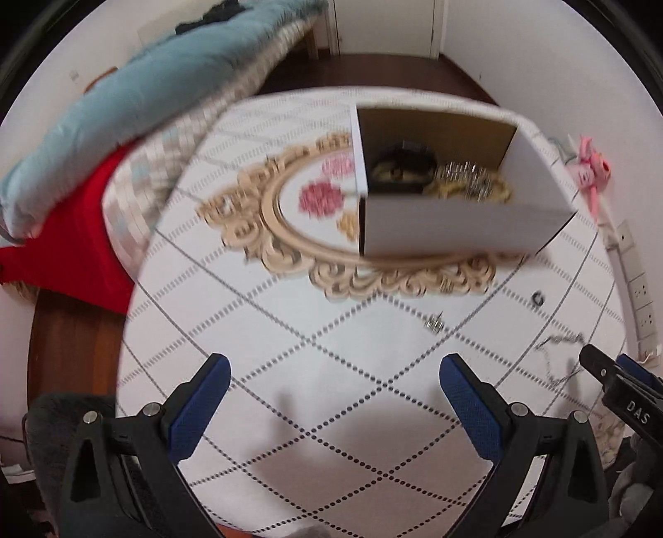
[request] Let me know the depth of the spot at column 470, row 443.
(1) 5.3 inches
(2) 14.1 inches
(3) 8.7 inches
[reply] 1
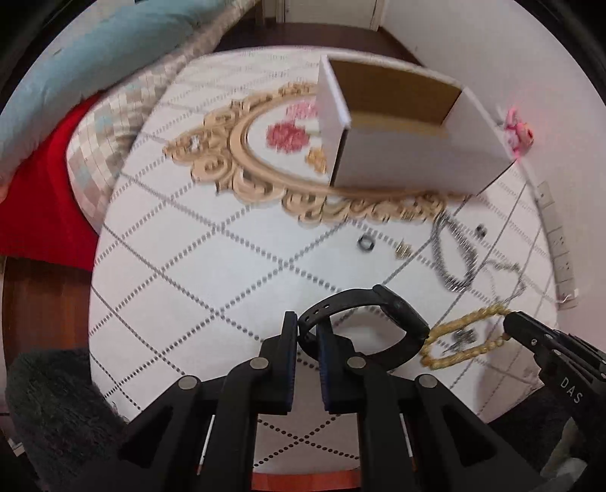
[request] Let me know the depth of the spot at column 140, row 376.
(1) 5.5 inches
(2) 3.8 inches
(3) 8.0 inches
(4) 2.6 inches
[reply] 1
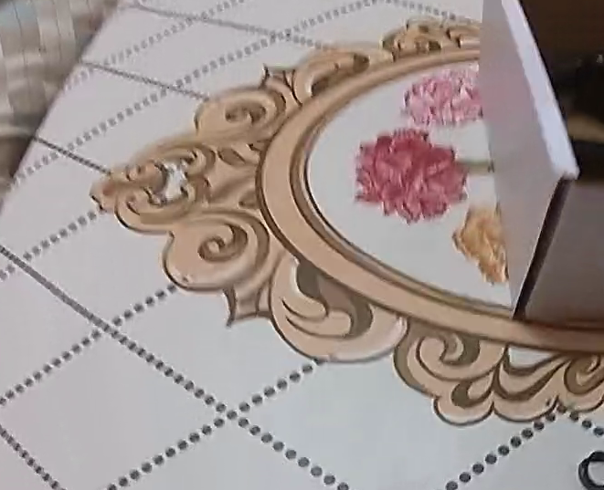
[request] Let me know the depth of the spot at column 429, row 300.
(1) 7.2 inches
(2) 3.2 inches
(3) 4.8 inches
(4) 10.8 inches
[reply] 1
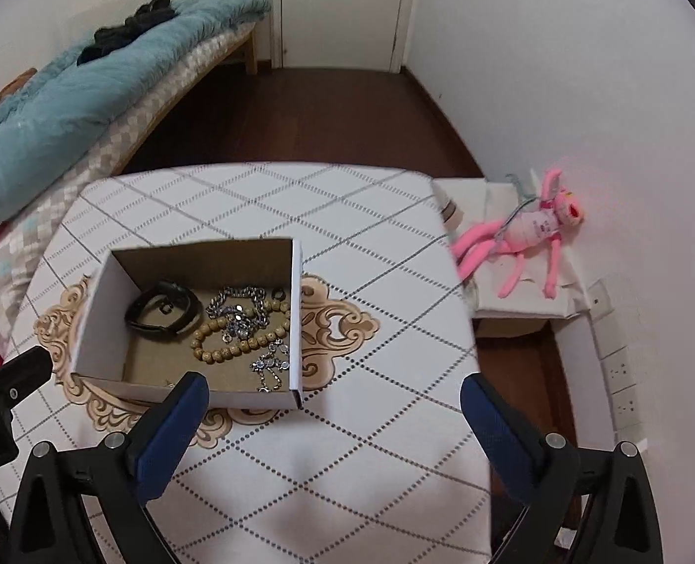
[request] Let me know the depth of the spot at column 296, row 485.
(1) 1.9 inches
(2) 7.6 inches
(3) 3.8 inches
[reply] 2
